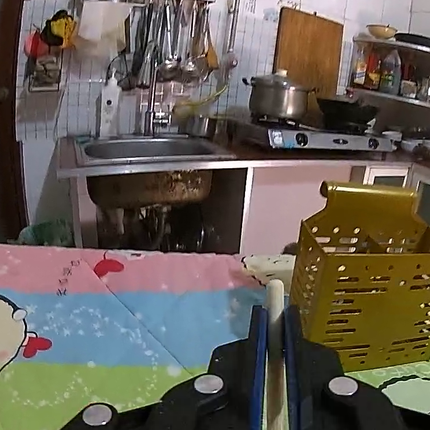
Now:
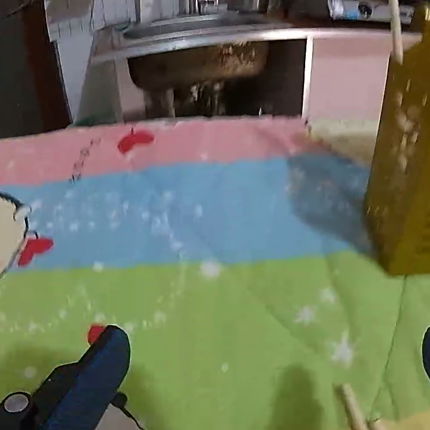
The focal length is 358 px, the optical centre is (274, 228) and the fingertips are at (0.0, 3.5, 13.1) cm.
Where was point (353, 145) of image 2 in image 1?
[279, 279]
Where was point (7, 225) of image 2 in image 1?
[7, 322]
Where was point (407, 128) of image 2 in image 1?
[309, 276]
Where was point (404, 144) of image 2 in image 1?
[308, 285]
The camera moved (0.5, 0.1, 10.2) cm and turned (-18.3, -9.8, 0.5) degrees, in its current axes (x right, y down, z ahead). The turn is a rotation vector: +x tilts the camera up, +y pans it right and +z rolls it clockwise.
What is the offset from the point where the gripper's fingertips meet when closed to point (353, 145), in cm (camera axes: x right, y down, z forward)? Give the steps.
Match in image 1: (279, 279)
Lens distortion: too large to triangulate
Depth by eye ≈ 33.2 cm
Right of the camera ≈ 7.7 cm
Down from the camera ≈ -8.0 cm
From the fingertips = (right, down, depth) - fingertips = (7.7, -8.0, 33.2) - (0.0, 3.5, 13.1) = (7.7, -11.5, 20.1) cm
Would the fingertips close on that exact spot? no
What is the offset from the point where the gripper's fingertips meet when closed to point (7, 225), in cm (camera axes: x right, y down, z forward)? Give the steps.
Match in image 1: (7, 322)
Lens distortion: too large to triangulate
Depth by eye ≈ 24.2 cm
Right of the camera ≈ -22.6 cm
Down from the camera ≈ -0.3 cm
From the fingertips = (right, down, depth) - fingertips = (-22.6, -0.3, 24.2) - (0.0, 3.5, 13.1) = (-22.6, -3.8, 11.1) cm
Would the fingertips close on that exact spot? no
